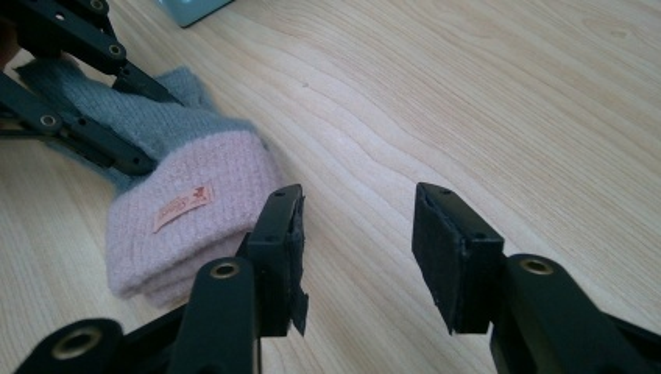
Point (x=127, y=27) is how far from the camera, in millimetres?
253 millimetres
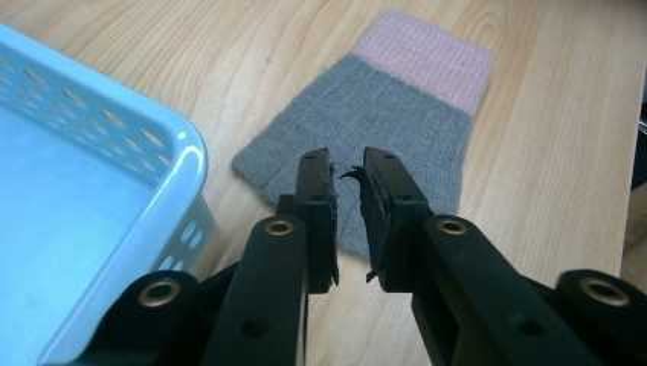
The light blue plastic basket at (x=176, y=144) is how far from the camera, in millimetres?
90 millimetres
